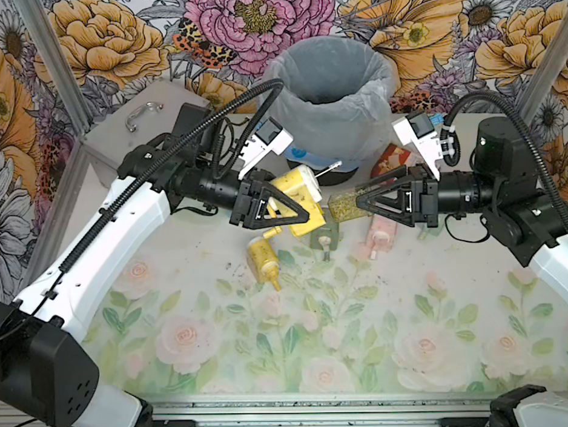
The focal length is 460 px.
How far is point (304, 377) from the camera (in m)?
0.83
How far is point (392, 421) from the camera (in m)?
0.79
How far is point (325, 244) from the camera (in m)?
0.94
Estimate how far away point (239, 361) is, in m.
0.84
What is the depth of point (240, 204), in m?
0.61
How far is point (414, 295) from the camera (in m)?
0.93
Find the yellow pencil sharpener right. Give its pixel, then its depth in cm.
(264, 261), 88.3 cm
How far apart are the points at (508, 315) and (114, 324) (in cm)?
76.6
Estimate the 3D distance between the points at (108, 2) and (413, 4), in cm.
67.5
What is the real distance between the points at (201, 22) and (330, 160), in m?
0.43
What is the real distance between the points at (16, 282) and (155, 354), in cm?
36.9
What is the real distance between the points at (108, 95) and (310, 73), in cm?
55.4
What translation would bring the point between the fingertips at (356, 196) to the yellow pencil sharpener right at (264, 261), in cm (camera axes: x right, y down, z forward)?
-14.1, 14.3, 24.0
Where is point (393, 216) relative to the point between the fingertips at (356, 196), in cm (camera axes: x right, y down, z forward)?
4.2, 2.2, -3.9
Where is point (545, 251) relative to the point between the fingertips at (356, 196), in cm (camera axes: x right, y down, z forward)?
18.7, 4.9, -13.6
